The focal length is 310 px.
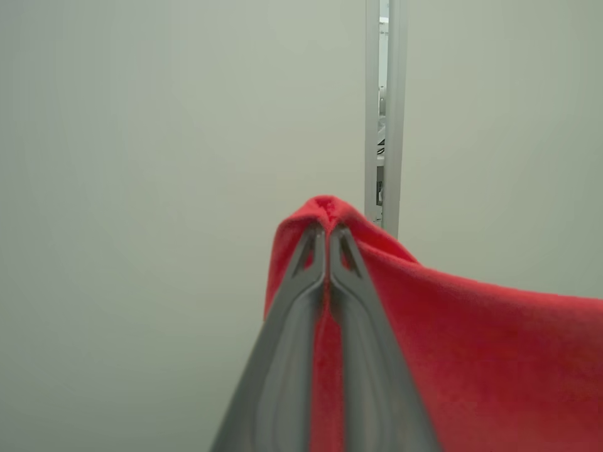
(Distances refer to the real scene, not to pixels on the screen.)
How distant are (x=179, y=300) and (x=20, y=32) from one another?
20.76 inches

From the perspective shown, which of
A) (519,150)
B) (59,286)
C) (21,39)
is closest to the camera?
(21,39)

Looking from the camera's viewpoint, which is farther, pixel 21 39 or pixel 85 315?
pixel 85 315

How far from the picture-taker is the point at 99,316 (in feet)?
2.042

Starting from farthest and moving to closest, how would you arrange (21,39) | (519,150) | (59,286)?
(519,150), (59,286), (21,39)

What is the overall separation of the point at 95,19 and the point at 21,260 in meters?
0.441

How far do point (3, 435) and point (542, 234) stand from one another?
1.326 meters

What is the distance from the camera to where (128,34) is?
50.1 cm

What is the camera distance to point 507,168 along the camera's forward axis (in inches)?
26.06

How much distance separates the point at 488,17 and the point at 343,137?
34.0 centimetres

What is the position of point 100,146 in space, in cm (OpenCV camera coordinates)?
(-34.9, -13.9, 53.9)

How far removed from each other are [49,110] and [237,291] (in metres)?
0.463

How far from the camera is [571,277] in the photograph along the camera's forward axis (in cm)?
80.0

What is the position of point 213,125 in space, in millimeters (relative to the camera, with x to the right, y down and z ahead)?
(-161, -186, 565)

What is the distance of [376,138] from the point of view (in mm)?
591

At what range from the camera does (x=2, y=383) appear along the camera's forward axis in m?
0.621

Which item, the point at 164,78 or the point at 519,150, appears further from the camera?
the point at 519,150

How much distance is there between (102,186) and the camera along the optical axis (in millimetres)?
558

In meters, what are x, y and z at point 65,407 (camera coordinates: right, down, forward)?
(-0.501, 0.386, 0.662)

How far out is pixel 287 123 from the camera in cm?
58.7

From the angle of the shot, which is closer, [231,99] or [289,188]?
[231,99]

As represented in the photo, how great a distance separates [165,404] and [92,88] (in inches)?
26.08

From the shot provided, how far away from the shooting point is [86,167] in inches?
21.45
